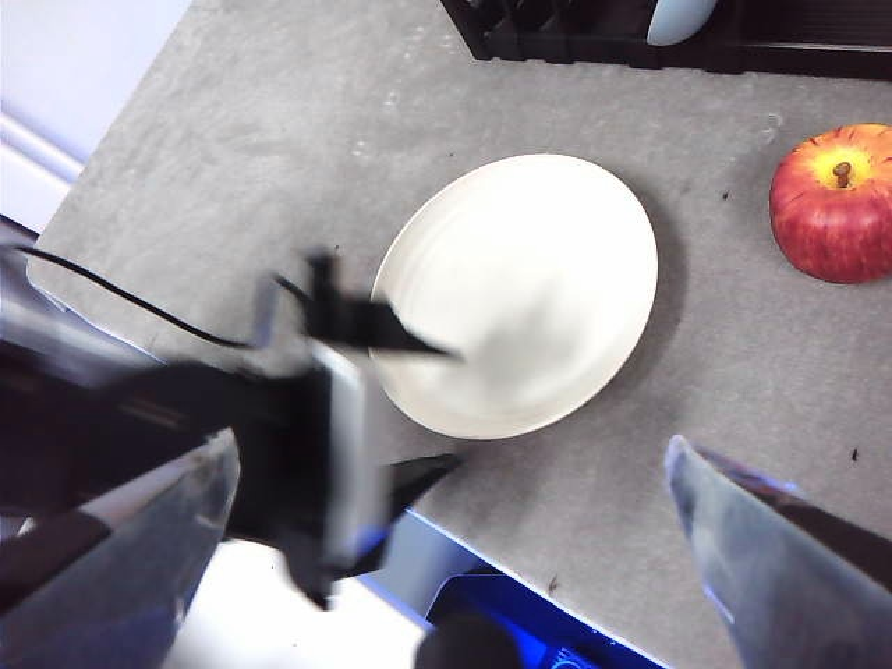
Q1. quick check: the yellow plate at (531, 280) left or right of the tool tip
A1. Right

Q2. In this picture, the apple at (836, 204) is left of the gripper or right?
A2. Right

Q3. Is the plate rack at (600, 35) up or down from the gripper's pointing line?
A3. Up

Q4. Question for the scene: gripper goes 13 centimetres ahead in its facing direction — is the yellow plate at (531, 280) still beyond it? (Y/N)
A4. Y

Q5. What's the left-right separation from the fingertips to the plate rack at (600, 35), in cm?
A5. Right 10.3 centimetres

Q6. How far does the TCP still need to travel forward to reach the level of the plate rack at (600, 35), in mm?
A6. Approximately 379 millimetres

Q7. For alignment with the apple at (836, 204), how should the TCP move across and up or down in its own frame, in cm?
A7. Right 17.3 centimetres and up 2.3 centimetres

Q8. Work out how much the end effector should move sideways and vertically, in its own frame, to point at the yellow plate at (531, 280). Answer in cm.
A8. Right 5.2 centimetres and down 4.9 centimetres

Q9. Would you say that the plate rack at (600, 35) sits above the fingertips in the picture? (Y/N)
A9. Y

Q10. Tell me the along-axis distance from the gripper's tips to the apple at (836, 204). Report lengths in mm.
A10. Approximately 174 millimetres

